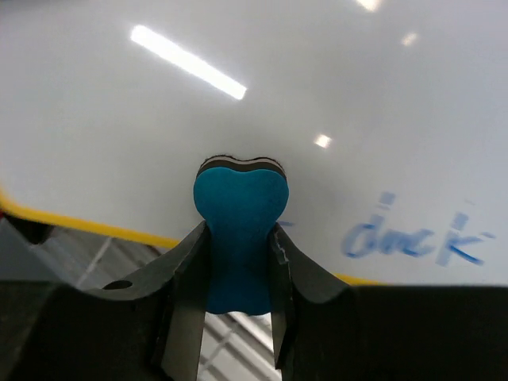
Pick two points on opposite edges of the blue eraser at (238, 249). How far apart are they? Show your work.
Actual span ≈ 6.4 cm
Edge pixels: (236, 310), (242, 161)
Span in the image = √((242 − 236)² + (310 − 161)²) = 149 px
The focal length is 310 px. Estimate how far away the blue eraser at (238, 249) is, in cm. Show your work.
Depth = focal length × actual span ÷ span in the image = 310 × 6.4 ÷ 149 = 13.3 cm
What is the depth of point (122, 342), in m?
0.051
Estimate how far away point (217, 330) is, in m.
0.282
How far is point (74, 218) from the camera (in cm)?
14.8
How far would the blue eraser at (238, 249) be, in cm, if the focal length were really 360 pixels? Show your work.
Depth = focal length × actual span ÷ span in the image = 360 × 6.4 ÷ 149 = 15.5 cm
